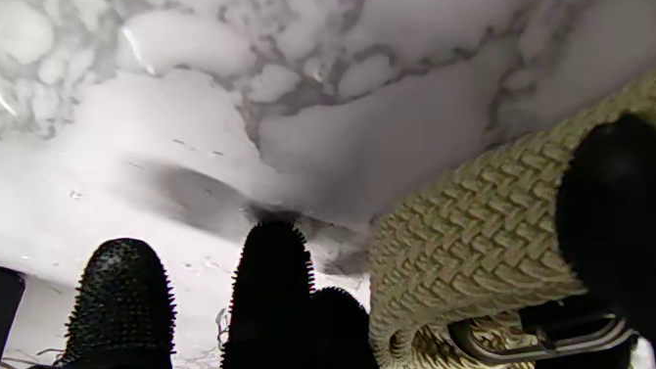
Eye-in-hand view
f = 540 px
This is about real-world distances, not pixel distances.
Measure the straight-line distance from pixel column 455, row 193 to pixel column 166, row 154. About 2.6 inches.
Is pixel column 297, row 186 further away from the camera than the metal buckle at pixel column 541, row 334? yep
